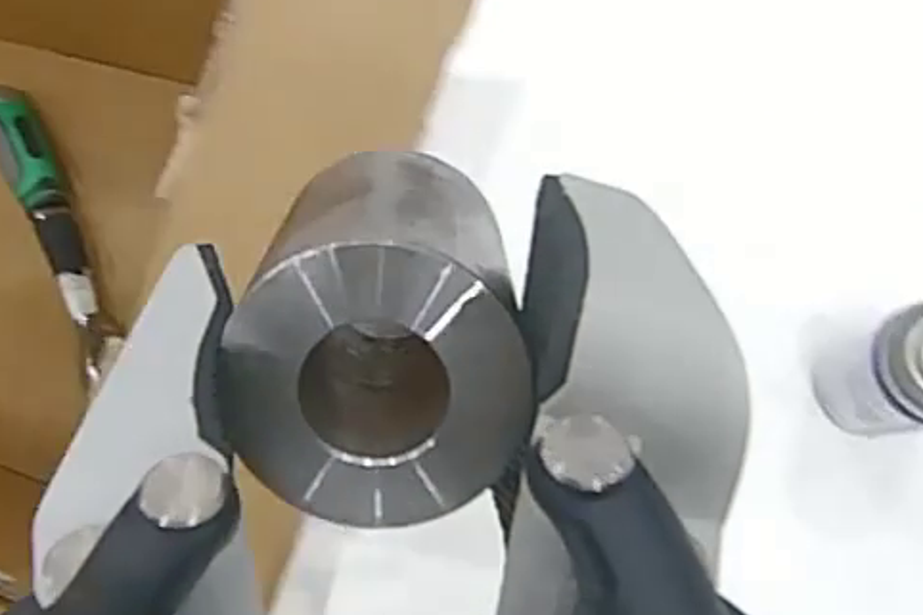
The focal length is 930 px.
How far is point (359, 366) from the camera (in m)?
0.110
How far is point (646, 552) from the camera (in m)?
0.075
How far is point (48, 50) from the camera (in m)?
0.509
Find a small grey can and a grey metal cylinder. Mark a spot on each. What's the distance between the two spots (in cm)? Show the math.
Small grey can: at (918, 364), depth ≈ 30.2 cm
Grey metal cylinder: at (382, 349), depth ≈ 10.9 cm
Gap in the image plane ≈ 17.8 cm
Depth gap = 30.2 - 10.9 = 19.3 cm
Total distance = √(gap in the image plane² + depth gap²) = √(17.8² + 19.3²) = 26.3 cm
